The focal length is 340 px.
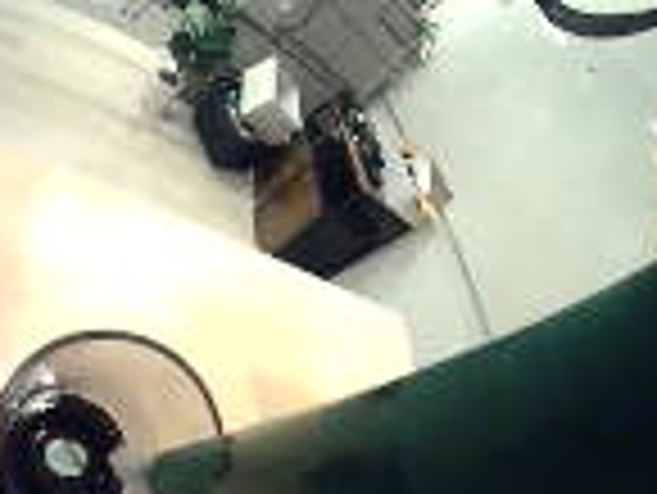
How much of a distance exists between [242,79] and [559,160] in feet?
5.523

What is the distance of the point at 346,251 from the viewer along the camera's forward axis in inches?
70.36

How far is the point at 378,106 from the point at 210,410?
2384 millimetres

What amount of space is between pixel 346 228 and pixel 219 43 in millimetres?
1079

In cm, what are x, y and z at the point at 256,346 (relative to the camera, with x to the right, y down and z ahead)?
(-11.8, 16.3, 53.1)

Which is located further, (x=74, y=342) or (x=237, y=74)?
(x=237, y=74)

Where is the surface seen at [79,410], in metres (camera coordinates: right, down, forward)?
(-0.206, 0.129, 0.211)

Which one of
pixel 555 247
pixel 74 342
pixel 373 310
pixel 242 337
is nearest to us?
pixel 74 342

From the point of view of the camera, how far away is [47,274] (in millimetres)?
326

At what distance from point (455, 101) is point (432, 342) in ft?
4.335

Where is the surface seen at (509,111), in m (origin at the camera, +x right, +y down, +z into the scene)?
(0.901, -0.697, 1.582)

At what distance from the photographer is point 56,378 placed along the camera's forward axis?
17.9 centimetres

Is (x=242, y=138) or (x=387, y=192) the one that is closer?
(x=387, y=192)

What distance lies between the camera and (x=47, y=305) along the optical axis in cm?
30.8

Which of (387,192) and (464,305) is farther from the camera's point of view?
(387,192)

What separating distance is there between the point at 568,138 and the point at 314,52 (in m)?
1.421

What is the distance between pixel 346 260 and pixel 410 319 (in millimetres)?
501

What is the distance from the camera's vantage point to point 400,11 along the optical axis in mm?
1799

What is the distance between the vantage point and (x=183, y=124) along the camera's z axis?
1.896 metres

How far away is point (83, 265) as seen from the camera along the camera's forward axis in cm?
37.0

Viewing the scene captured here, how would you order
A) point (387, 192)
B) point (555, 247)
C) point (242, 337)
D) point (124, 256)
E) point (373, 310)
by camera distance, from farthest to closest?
1. point (387, 192)
2. point (555, 247)
3. point (373, 310)
4. point (242, 337)
5. point (124, 256)

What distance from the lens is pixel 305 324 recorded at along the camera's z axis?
26.18 inches

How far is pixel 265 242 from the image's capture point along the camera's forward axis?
1785mm
